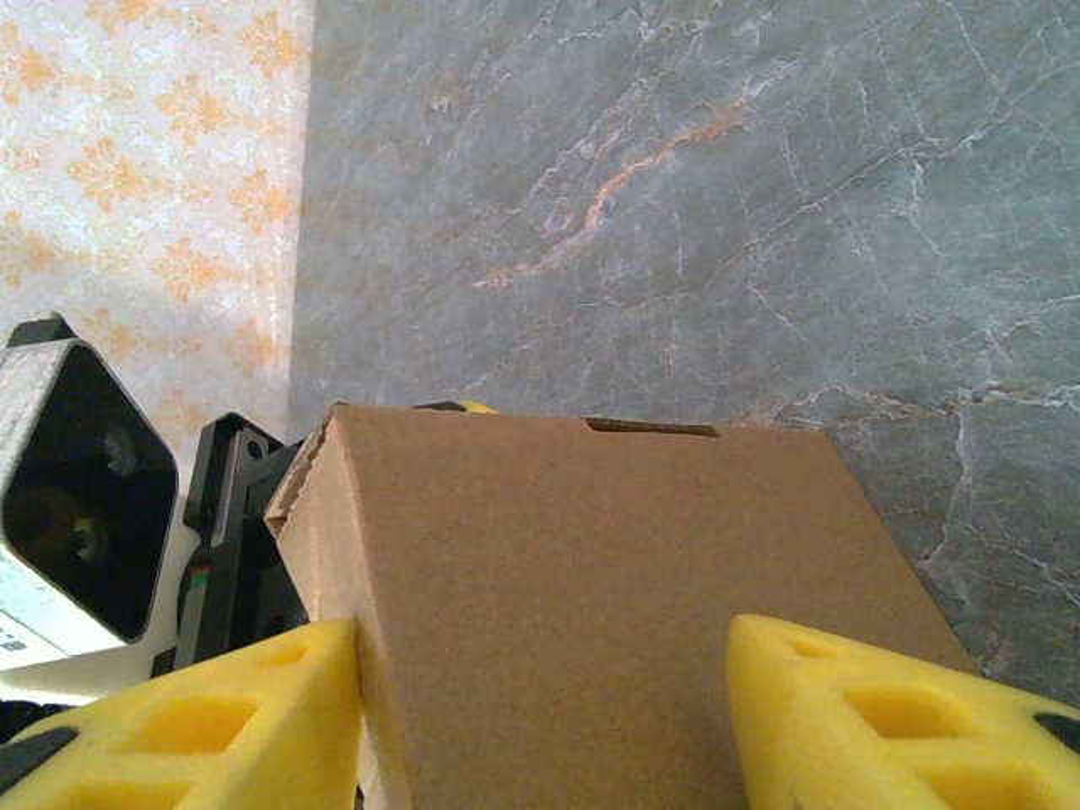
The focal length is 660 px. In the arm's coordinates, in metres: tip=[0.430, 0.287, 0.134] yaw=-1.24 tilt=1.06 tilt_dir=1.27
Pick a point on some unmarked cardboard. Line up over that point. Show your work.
Unmarked cardboard: pixel (545, 577)
Where the gripper would land: (549, 647)
Gap right in the picture ≈ -0.006 m
Gap up in the picture ≈ 0.008 m
Picture right, in the arm's axes = (cos(yaw), sin(yaw)) = (cos(-1.24), sin(-1.24)) = (0.325, -0.946)
Picture up, in the arm's axes = (-sin(yaw), cos(yaw)) = (0.946, 0.325)
Move = gap right × picture right + gap up × picture up = -0.006 × (0.325, -0.946) + 0.008 × (0.946, 0.325) = (0.006, 0.008) m
Target = tip + move = (0.430, 0.287) + (0.006, 0.008) = (0.436, 0.295) m
Distance to move = √(0.006² + 0.008²) = 0.010 m
Lined up before the move (within 0.02 m)? 0.010 < 0.02, so yes
